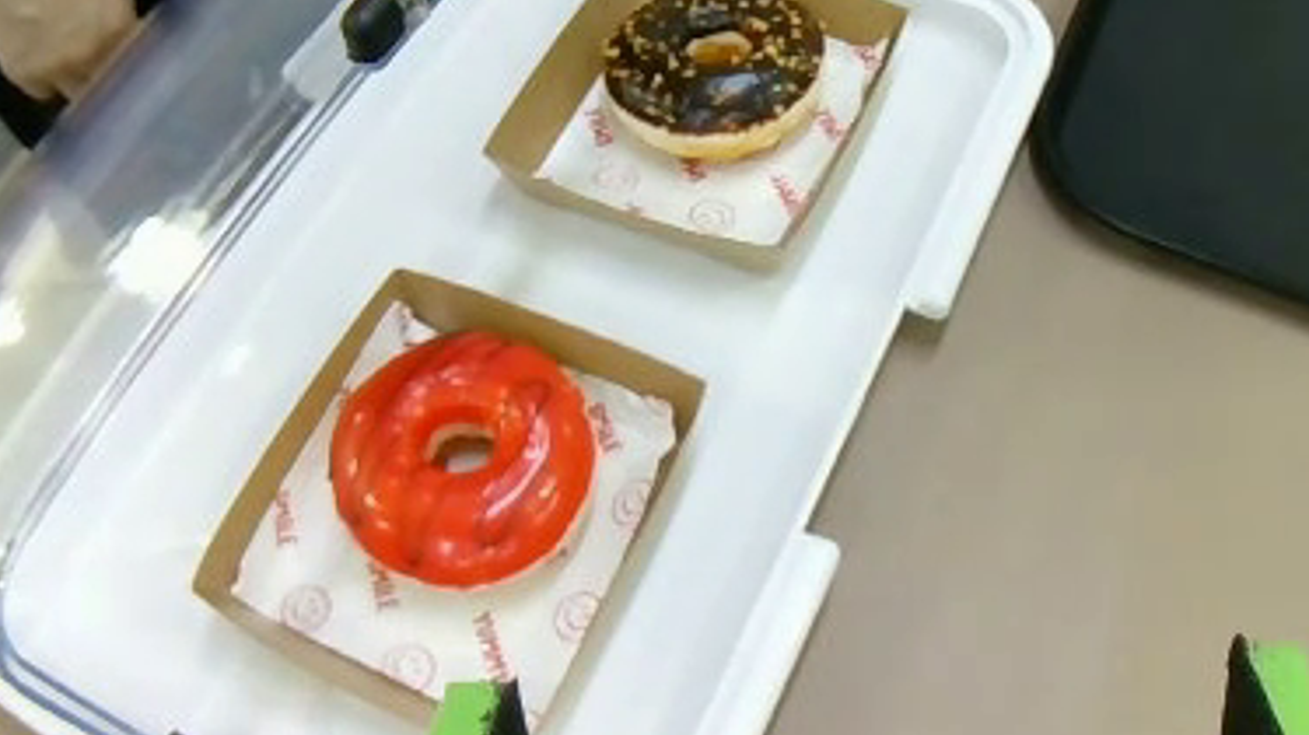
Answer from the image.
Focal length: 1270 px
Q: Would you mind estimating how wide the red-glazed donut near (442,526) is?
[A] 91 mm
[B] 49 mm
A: A
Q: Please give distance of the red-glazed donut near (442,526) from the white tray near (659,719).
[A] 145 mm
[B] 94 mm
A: B
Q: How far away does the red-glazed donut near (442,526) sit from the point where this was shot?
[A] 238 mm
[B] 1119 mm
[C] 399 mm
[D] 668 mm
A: C
